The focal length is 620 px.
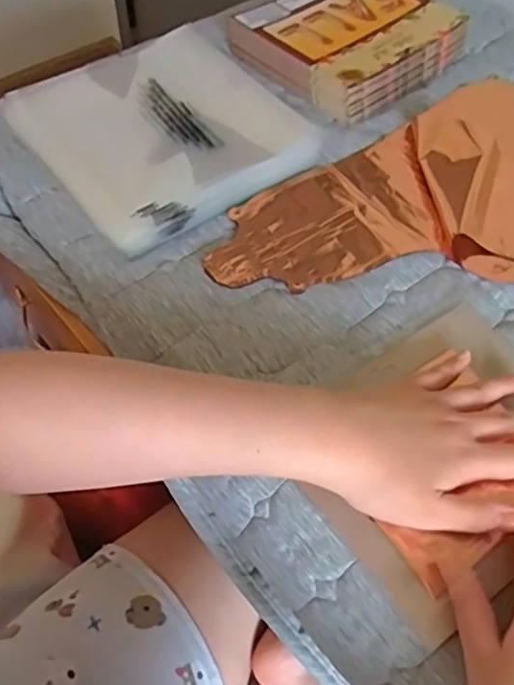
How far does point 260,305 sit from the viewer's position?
0.475 metres

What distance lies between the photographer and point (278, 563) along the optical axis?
409 mm

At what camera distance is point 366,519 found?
1.255 feet

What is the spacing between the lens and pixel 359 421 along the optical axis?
35.8cm

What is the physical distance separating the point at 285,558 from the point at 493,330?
0.758 ft

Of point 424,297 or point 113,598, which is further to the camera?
point 113,598

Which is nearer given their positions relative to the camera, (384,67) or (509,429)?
(509,429)

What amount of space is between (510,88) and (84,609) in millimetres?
656

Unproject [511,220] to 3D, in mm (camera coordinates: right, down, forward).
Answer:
(215, -103, 519)

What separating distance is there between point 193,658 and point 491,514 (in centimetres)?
31.7

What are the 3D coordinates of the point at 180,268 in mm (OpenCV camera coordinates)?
(-61, -59, 494)

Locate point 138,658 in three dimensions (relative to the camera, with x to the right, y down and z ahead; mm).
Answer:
(-100, 266, 514)

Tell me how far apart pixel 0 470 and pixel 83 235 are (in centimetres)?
22.3

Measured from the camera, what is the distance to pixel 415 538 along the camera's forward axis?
14.85 inches

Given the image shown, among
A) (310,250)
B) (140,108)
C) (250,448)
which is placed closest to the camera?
(250,448)

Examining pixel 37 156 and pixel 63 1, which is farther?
pixel 63 1

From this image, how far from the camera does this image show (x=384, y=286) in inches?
19.29

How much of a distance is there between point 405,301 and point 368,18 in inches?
14.04

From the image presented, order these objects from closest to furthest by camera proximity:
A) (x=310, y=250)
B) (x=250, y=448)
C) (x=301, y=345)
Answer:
(x=250, y=448) → (x=301, y=345) → (x=310, y=250)

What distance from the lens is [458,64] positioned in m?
0.672

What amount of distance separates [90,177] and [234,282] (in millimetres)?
165

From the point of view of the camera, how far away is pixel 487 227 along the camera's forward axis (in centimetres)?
51.1

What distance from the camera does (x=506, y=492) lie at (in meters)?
0.394
